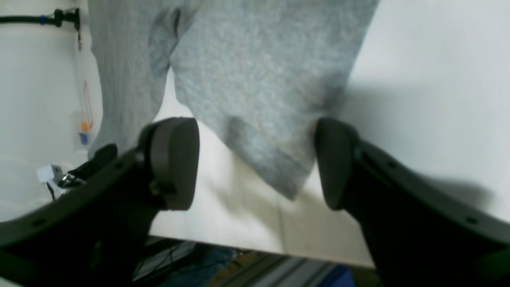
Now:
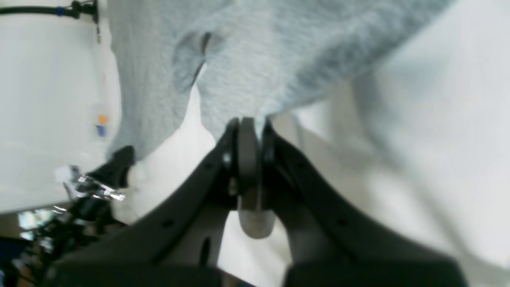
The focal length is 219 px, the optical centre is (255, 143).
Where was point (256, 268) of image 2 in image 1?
[227, 219]
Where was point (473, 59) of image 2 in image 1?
out of view
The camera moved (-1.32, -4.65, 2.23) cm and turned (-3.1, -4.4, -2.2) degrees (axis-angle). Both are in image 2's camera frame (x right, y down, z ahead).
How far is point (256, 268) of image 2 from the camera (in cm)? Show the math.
Same point in image 1: (227, 219)
Lens distortion: small
With the camera's turn undone = (227, 219) rotated by (3.1, 4.4, 2.2) degrees = (242, 205)
Disparity in y = 205 - 268 = -63 px
Pixels from centre = 205 - 143 = 62 px
Depth = (focal length * move down - pixels from centre * move ahead) / disparity = (219 * (-4.65) - 62 * 2.23) / (-63) = (-1018.35 - 138.26) / (-63) = -1156.61 / (-63) = 18.4 cm
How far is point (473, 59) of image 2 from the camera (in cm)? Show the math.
Same point in image 1: out of view, so can't triangulate
Depth by eye ≈ 6.8 cm
